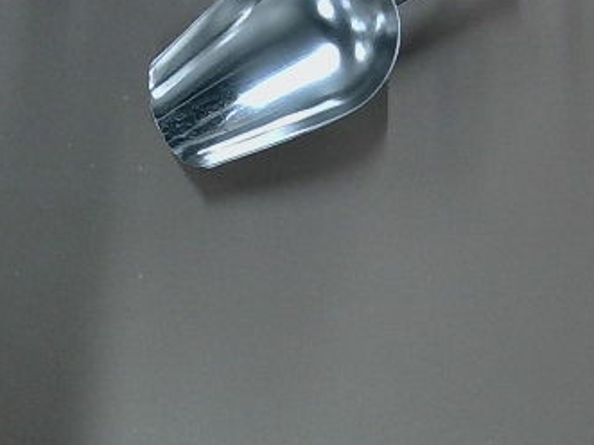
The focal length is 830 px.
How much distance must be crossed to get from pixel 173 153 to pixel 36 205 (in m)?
0.08

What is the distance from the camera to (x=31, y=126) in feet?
1.57

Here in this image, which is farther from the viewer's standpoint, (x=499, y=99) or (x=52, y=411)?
(x=499, y=99)

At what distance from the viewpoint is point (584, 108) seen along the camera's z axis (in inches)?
19.78

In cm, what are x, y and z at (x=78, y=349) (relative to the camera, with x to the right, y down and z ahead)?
(-12.4, 7.2, 46.3)

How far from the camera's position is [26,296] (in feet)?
1.52

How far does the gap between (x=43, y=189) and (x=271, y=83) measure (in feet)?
0.48

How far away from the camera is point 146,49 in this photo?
19.25 inches

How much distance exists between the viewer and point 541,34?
1.662 ft

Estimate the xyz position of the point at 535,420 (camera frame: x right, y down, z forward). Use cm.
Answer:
(13.4, 11.2, 47.6)

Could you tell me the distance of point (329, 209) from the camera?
1.587 feet

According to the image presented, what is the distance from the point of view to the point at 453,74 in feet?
1.64

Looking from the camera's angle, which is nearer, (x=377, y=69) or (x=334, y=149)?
(x=377, y=69)

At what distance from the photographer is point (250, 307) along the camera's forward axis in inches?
18.61

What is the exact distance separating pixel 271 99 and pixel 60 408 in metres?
0.21

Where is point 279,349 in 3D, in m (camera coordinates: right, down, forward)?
(-0.010, 0.072, 0.471)

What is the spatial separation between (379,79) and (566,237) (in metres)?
0.15

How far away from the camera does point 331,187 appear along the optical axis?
485 millimetres

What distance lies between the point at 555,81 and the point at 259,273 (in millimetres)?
209

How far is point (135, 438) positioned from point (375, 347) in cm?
14.5
